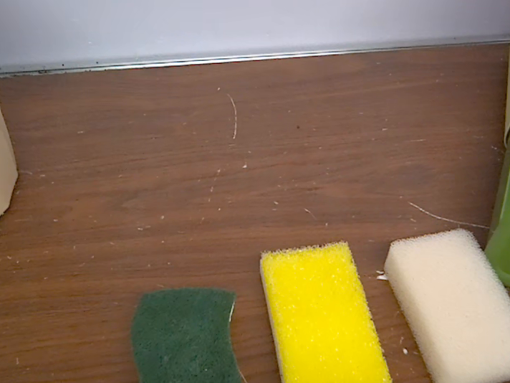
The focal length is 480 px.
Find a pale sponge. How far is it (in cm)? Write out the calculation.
Location: (473, 335)
Endpoints: (411, 329), (504, 287)
Apparent size = sqrt((504 - 411)^2 + (329 - 287)^2) = 102 px
Physical size ≈ 7.7 cm
Depth = focal length * physical size / apparent size = 480 * 7.7 / 102 = 36.2 cm
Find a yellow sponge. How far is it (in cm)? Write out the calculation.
Location: (334, 371)
Endpoints: (273, 335), (370, 317)
Apparent size = sqrt((370 - 273)^2 + (335 - 317)^2) = 99 px
Physical size ≈ 6.9 cm
Depth = focal length * physical size / apparent size = 480 * 6.9 / 99 = 33.5 cm
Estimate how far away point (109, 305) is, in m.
0.357
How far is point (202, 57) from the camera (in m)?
0.559
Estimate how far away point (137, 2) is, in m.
0.515
